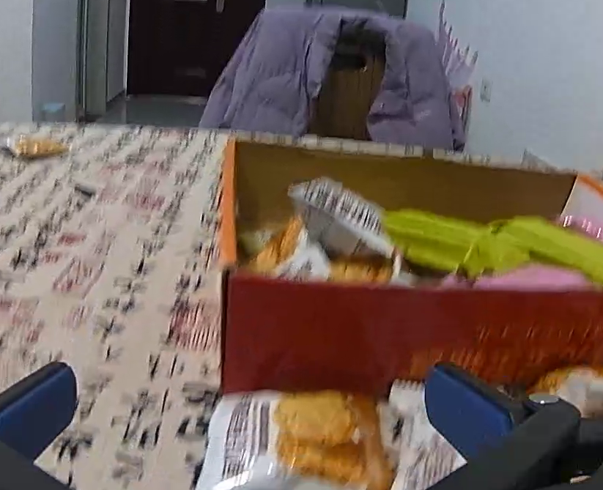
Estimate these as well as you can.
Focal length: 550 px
1. how about the spot at pixel x=385, y=431, is it farther than 0.5 feet from the camera
Answer yes or no.
Yes.
2. how about the spot at pixel x=78, y=46, is it farther than 16 feet from the camera
Answer yes or no.
No.
3. how about the spot at pixel x=485, y=121, is it farther than 3 feet from the camera
Answer yes or no.
Yes.
4. how about the spot at pixel x=294, y=71, is it farther than 5 feet from the camera
Answer yes or no.
No.
5. how about the spot at pixel x=530, y=75, is it farther than 10 feet from the camera
Answer yes or no.
No.
6. how about the spot at pixel x=246, y=6, is it farther than 20 feet from the camera
Answer yes or no.
No.
7. Between the spot at pixel x=246, y=6 and the spot at pixel x=602, y=23, how far is it?
It's about 12.1 feet.
